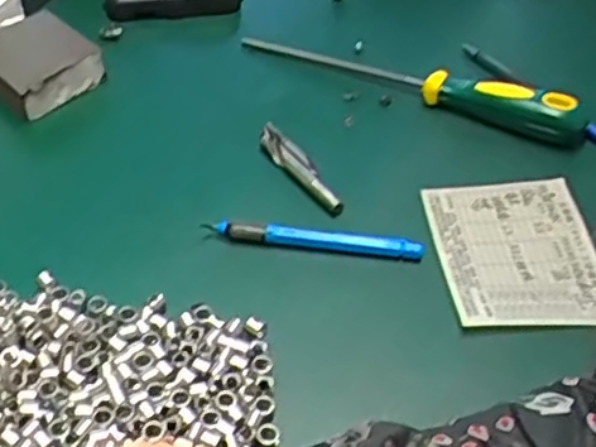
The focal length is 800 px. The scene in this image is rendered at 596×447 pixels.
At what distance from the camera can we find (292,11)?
2.247 ft

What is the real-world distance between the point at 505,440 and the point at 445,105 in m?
0.301

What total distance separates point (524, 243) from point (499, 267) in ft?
0.086

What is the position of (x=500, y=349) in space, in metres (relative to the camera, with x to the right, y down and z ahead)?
(0.109, 0.068, 0.438)

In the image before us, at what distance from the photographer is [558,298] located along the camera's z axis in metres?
0.451

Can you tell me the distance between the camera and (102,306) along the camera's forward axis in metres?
0.424

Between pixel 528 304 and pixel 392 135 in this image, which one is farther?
pixel 392 135

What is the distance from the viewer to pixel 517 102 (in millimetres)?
551

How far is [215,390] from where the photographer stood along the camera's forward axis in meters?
0.389

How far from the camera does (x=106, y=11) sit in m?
0.638

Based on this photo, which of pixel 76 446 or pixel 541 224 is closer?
pixel 76 446

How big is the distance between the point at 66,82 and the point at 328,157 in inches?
7.63

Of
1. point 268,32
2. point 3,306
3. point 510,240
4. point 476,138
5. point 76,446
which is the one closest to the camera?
point 76,446

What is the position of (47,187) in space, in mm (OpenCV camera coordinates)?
(-156, -22, 495)

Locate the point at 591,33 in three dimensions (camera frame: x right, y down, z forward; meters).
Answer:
(0.186, -0.121, 0.520)

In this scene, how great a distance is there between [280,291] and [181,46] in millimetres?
250

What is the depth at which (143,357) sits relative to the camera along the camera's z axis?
40.0cm

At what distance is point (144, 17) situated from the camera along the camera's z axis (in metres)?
0.644

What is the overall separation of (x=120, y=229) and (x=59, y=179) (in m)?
0.053

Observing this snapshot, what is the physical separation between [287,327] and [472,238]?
0.398 ft

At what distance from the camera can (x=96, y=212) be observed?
48.6 centimetres

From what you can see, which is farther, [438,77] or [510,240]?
[438,77]

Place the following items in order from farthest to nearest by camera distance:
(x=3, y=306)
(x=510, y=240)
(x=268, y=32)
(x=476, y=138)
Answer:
(x=268, y=32)
(x=476, y=138)
(x=510, y=240)
(x=3, y=306)
